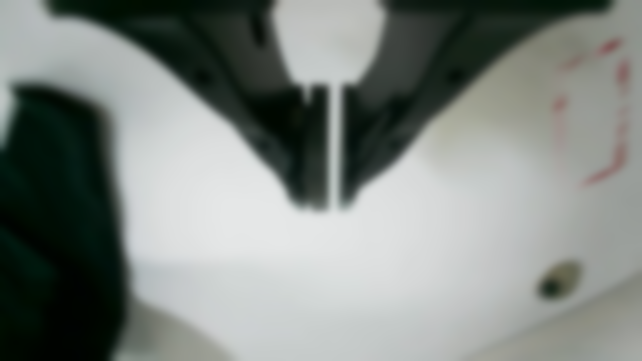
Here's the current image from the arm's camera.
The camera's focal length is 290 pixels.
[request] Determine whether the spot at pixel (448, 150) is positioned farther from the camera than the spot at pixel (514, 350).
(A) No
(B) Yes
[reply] A
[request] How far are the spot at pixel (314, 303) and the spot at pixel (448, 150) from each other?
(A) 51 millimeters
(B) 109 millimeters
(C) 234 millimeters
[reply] C
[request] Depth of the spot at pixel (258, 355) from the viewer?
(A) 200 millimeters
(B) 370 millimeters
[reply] B
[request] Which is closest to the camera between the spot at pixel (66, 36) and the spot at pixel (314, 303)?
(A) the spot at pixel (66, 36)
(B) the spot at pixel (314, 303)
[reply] A
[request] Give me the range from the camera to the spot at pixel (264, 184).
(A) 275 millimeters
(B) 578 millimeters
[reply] A
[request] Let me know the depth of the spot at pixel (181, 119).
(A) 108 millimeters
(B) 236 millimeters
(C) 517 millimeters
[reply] B
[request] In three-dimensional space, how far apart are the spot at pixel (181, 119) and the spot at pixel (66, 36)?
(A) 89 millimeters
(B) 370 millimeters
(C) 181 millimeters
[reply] A
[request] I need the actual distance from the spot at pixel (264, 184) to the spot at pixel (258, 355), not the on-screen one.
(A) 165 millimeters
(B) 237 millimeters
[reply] B
